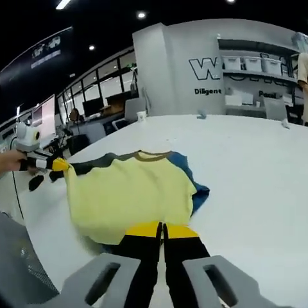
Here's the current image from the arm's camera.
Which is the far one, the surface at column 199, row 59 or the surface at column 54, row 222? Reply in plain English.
the surface at column 199, row 59
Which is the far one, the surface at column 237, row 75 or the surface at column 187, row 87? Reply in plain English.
the surface at column 187, row 87
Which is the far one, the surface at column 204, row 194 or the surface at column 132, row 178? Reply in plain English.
the surface at column 132, row 178
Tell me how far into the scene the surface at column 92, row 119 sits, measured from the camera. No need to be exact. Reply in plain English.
2.4 m from the camera.
